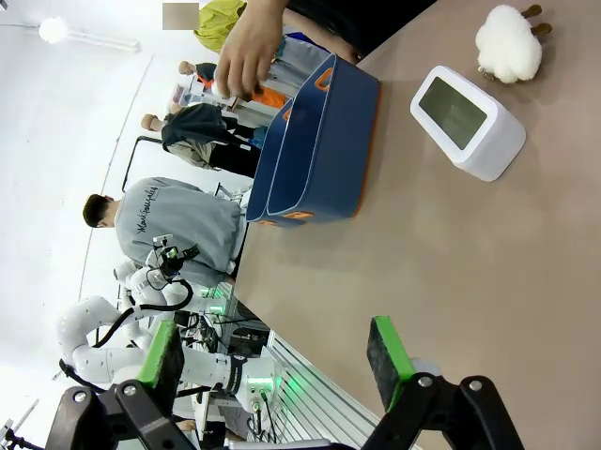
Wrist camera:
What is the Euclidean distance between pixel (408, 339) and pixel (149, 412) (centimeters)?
31.8
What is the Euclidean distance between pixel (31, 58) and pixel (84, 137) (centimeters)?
168.0
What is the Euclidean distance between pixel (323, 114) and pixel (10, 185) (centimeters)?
512.0
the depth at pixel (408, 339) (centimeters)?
34.3
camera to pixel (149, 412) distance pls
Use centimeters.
7.5
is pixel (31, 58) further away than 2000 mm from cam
Yep.
